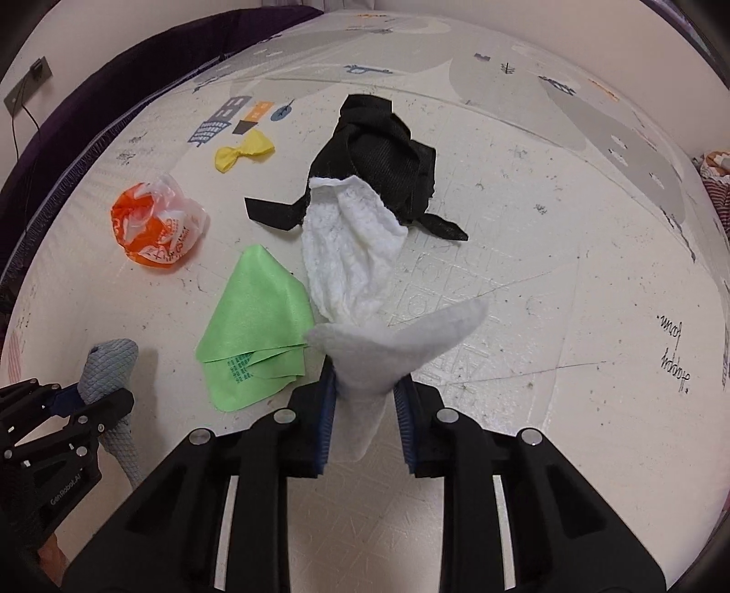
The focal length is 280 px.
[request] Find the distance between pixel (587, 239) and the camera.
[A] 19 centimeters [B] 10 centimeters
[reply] [A] 19 centimeters
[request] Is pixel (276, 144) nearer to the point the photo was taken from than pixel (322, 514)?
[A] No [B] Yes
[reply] [A] No
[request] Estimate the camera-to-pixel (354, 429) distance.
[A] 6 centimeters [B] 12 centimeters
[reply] [B] 12 centimeters
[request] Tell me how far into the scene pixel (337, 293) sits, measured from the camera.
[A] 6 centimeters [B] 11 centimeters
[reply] [B] 11 centimeters
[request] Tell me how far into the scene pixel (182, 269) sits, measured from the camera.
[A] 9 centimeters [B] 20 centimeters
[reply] [B] 20 centimeters
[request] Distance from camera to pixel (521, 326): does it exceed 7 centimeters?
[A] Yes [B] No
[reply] [A] Yes
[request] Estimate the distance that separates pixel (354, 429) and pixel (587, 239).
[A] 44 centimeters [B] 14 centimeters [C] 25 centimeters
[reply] [C] 25 centimeters
